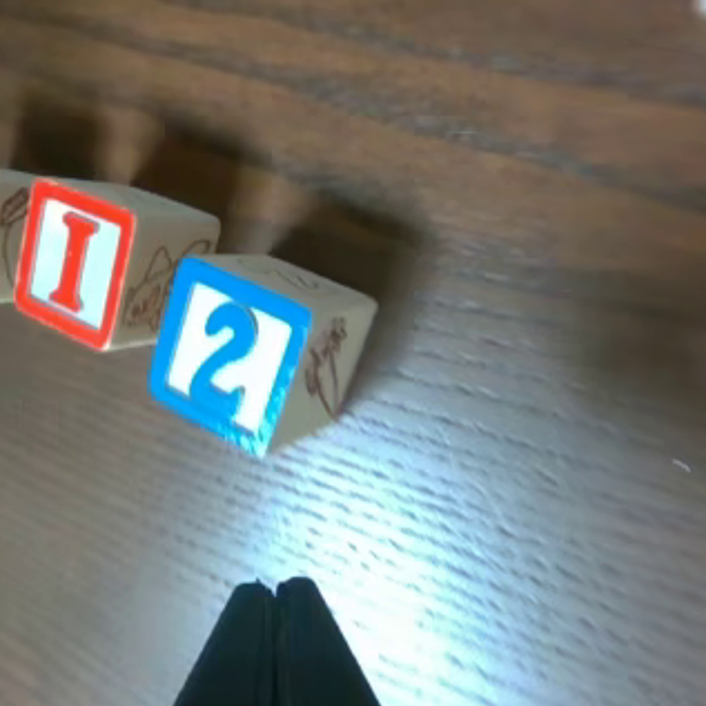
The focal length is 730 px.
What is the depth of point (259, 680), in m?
0.069
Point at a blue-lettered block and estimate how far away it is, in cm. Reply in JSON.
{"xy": [263, 330], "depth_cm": 12.8}
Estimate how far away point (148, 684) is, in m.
0.197
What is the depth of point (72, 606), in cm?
20.8
